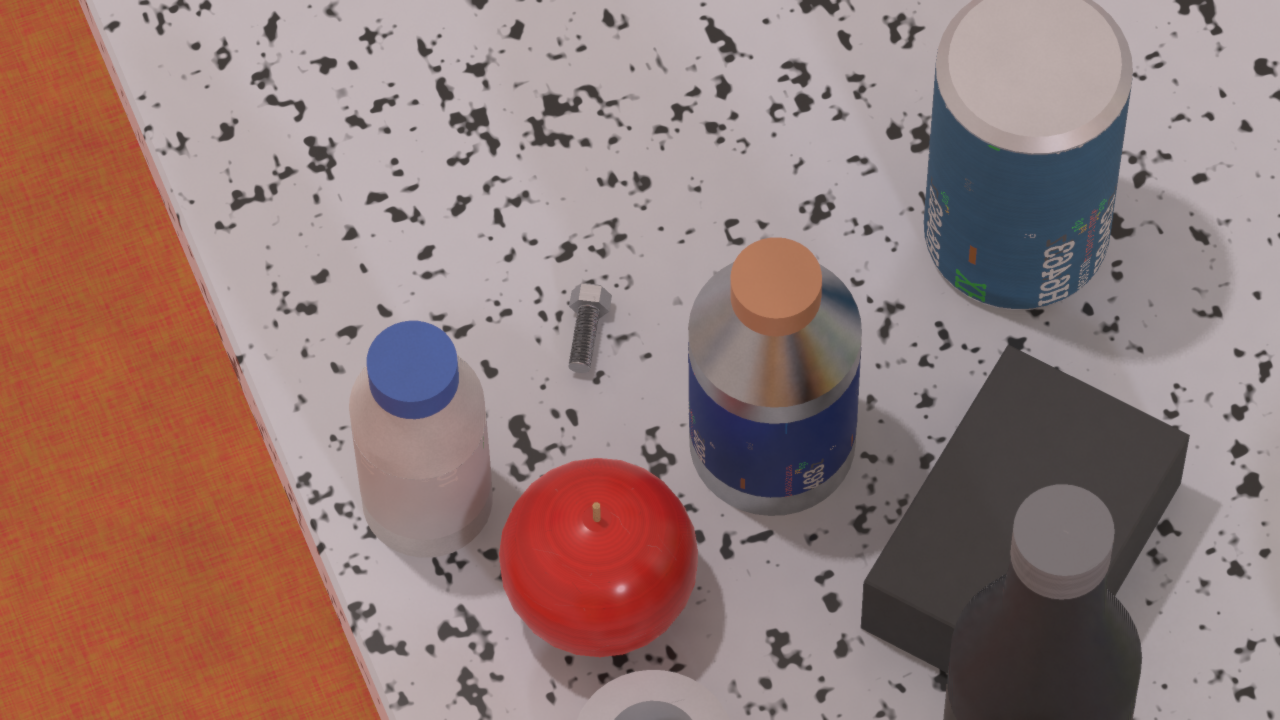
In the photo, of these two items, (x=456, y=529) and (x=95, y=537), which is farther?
(x=95, y=537)

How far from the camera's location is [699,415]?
1.792m

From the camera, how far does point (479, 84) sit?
6.259 ft

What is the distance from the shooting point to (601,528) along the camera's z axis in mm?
1759

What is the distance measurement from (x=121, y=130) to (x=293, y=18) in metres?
0.889

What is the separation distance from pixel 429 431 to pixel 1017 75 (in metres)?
0.230

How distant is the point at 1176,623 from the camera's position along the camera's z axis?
1809 mm

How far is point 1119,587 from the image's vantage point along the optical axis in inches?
71.37

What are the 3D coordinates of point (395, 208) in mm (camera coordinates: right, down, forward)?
(-87, -54, 1885)

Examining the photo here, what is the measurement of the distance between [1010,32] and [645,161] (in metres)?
0.175

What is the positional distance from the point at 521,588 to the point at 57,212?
1.052 m

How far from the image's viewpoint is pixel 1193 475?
72.21 inches

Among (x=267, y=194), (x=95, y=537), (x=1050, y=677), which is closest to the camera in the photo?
(x=1050, y=677)

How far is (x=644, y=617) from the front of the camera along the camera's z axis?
1.766 m

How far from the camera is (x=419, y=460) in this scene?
1.757 meters

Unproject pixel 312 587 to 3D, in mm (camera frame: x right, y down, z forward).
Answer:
(-166, 115, 2677)

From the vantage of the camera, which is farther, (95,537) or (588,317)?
(95,537)
